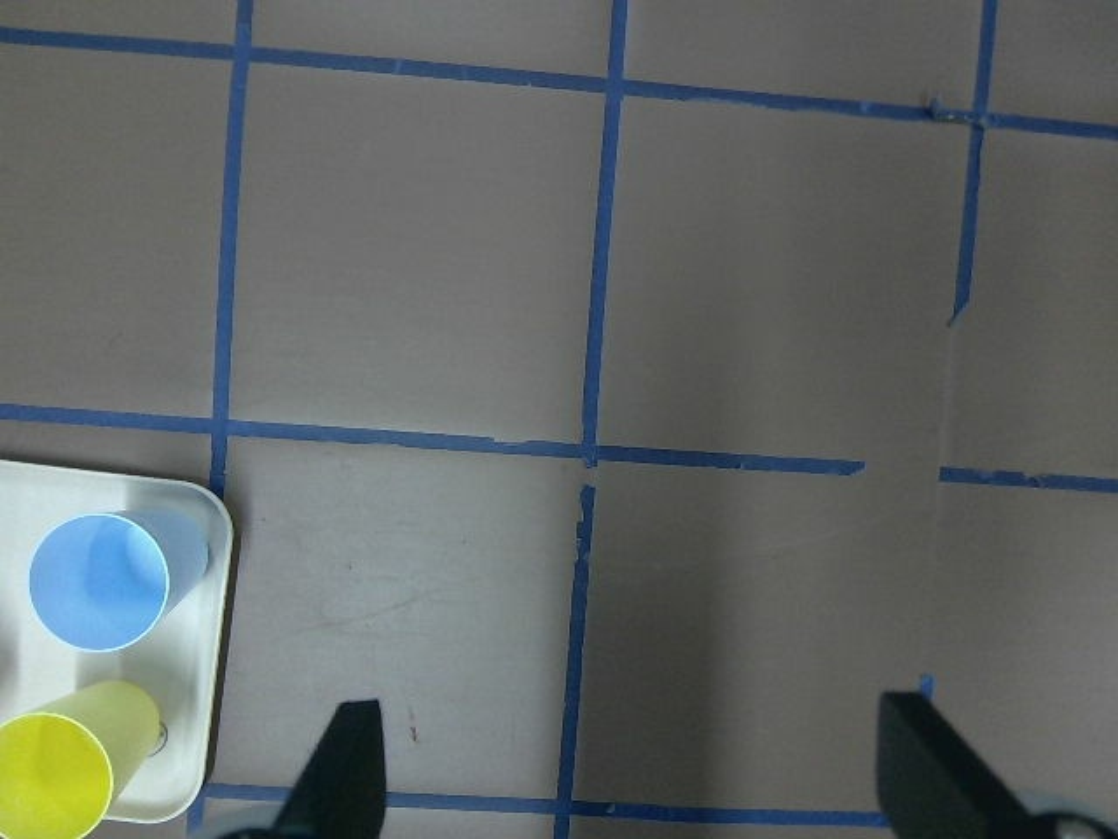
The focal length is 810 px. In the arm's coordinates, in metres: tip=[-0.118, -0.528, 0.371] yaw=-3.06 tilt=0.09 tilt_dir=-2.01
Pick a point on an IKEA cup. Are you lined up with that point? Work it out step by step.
IKEA cup: at (110, 572)
Where the gripper would land: (558, 493)
Offset right in the picture ≈ -0.263 m
Offset up in the picture ≈ -0.037 m
Picture right, in the arm's axes = (cos(yaw), sin(yaw)) = (cos(-3.06), sin(-3.06)) = (-0.997, -0.082)
Picture up, in the arm's axes = (-sin(yaw), cos(yaw)) = (0.082, -0.997)
Move = offset right × picture right + offset up × picture up = -0.263 × (-0.997, -0.082) + (-0.037) × (0.082, -0.997) = (0.259, 0.058) m
Goal = tip + move = (-0.118, -0.528) + (0.259, 0.058) = (0.141, -0.470) m
Length of the move = √(0.259² + 0.058²) = 0.265 m
Lined up (within 0.02 m)? 0.265 ≥ 0.02, so no
